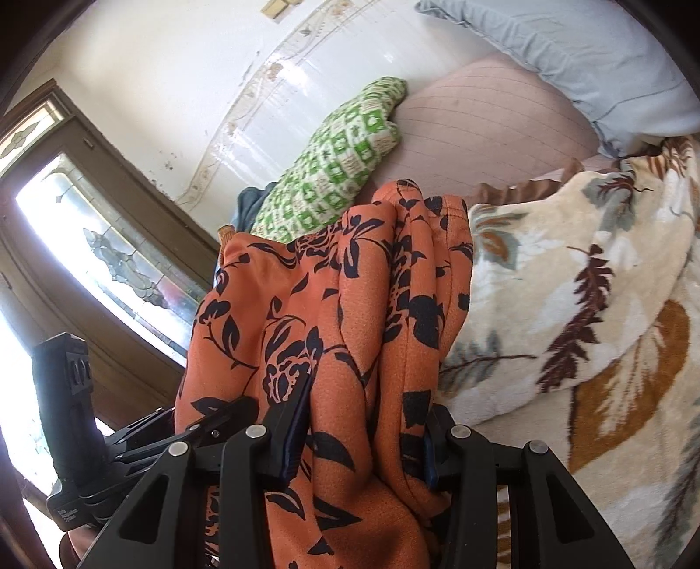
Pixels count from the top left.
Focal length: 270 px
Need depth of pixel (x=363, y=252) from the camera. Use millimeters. 116 mm.
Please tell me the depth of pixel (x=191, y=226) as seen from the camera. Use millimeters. 1092 mm.
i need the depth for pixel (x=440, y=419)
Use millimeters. 86 mm.
